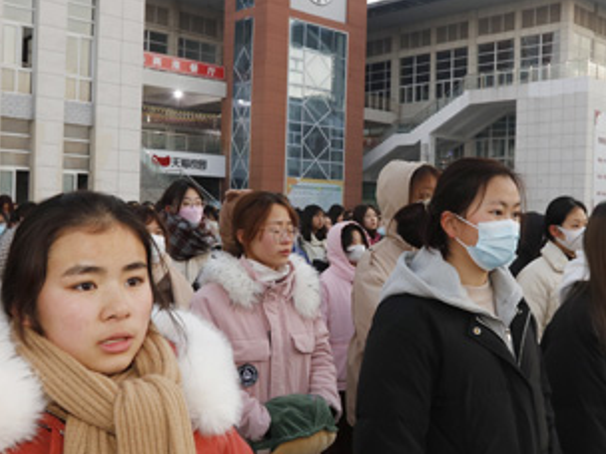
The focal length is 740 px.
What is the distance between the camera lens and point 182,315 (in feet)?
5.45

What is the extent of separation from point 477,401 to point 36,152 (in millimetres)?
23812

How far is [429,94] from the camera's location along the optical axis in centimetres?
4032

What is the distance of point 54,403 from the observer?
1408 mm

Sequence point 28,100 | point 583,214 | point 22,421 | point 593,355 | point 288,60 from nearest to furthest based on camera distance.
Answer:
point 22,421, point 593,355, point 583,214, point 28,100, point 288,60

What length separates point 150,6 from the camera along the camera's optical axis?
123 ft

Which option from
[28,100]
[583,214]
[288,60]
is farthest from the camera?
[288,60]

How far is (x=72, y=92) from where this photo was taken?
996 inches

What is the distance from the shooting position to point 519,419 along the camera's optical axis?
211 cm

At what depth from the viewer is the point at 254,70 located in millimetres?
32490

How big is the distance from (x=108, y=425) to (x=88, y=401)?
56mm

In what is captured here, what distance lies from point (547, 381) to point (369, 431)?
84 centimetres

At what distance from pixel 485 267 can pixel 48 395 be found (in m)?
1.46

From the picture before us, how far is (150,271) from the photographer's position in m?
1.54

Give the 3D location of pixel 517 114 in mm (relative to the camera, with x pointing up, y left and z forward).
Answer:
(5291, -10098, 34252)

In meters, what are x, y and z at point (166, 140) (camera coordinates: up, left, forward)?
(3.62, 5.70, 32.86)

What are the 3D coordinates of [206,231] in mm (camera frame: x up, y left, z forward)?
(-48, 707, 5662)

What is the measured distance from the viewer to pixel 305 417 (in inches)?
123

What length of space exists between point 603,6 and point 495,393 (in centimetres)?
4006

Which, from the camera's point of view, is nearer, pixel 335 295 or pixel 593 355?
pixel 593 355

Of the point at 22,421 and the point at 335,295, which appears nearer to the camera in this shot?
the point at 22,421

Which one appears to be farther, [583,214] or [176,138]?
[176,138]

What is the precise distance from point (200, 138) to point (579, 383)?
3288 centimetres
